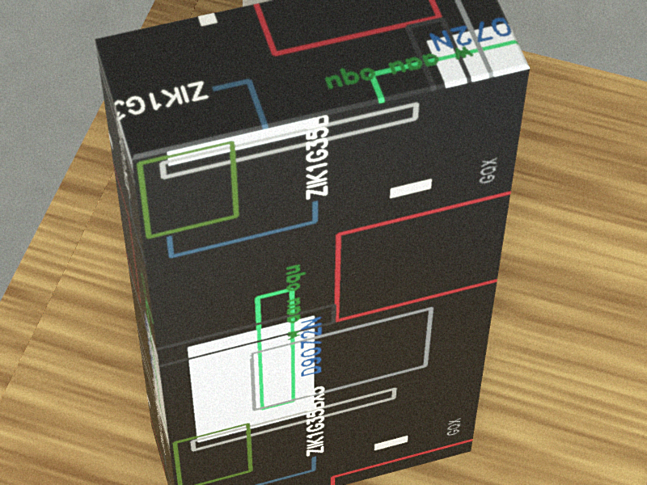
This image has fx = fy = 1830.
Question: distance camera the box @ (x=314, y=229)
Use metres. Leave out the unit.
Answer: 0.458

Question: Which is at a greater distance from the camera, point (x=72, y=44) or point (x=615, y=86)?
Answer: point (x=72, y=44)

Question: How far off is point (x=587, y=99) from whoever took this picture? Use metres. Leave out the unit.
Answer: 0.670

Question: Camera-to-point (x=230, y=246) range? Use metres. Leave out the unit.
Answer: 0.453

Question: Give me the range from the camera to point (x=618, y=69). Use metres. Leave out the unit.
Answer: 2.300

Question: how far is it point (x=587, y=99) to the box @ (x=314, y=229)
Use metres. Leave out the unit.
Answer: 0.240

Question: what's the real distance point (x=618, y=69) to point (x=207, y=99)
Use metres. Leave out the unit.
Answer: 1.928

